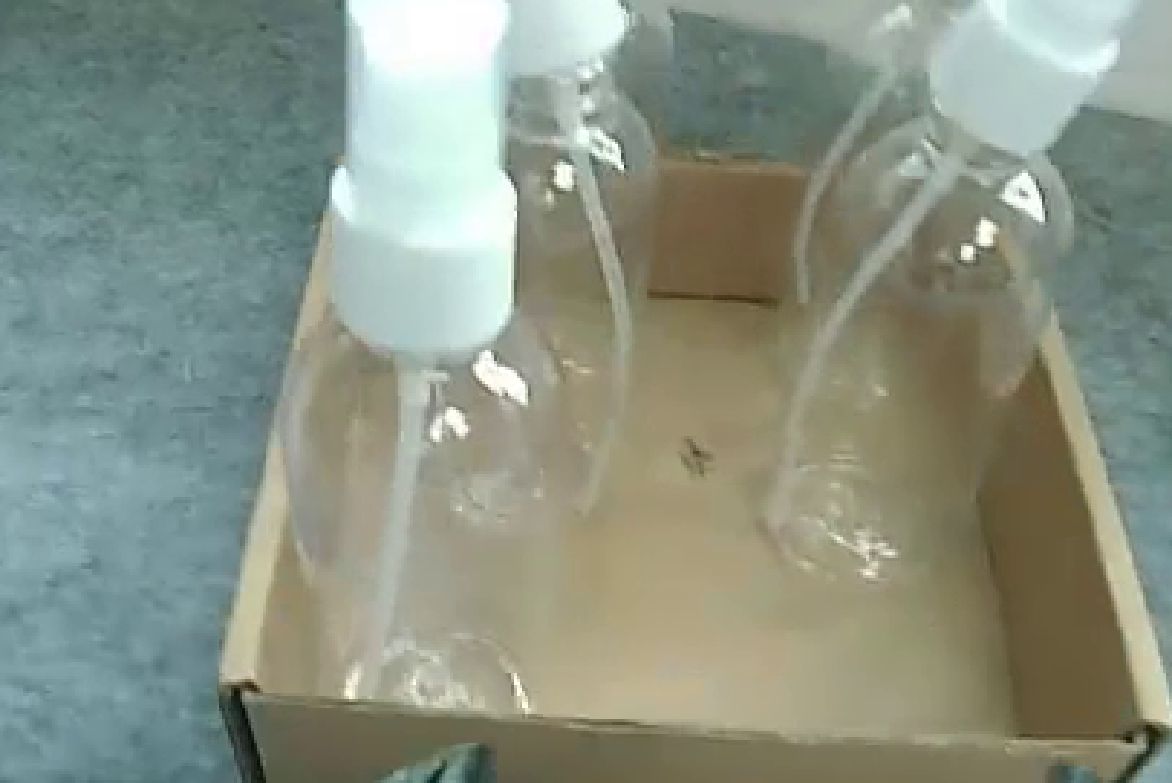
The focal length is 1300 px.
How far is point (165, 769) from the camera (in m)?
0.237
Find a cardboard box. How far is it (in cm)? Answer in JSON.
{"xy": [720, 700], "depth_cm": 25.3}
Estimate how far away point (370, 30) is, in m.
0.140
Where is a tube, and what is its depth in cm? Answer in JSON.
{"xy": [945, 174], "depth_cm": 21.3}
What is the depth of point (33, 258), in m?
0.322
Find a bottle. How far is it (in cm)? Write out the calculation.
Position in the image: (930, 310)
Endpoints: (862, 156), (1066, 235)
Size in the image = √((1066 − 862)² + (235 − 156)²) = 219 px
True size ≈ 3.8 cm
Depth = focal length × true size / size in the image = 1300 × 3.8 / 219 = 22.6 cm
